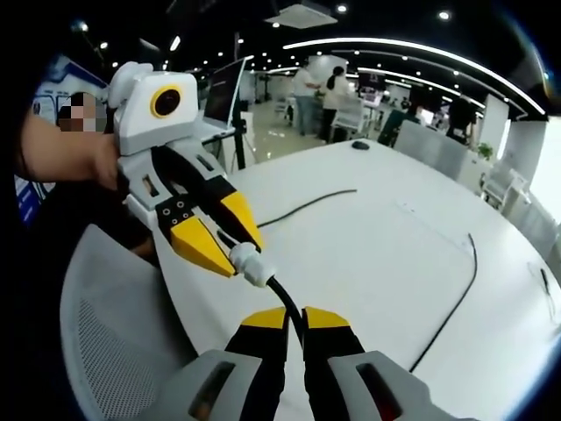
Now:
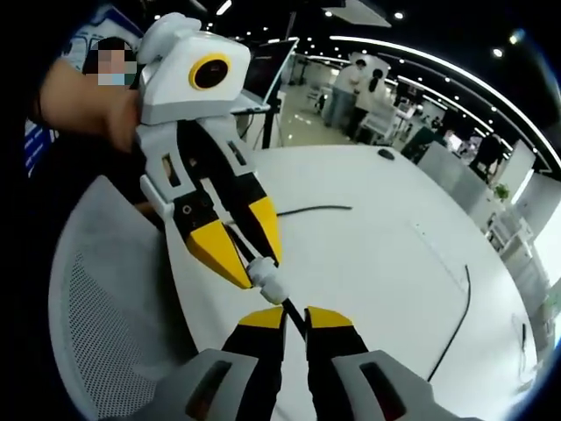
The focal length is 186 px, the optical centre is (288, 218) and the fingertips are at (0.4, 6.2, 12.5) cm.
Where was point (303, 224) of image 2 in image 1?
[290, 226]
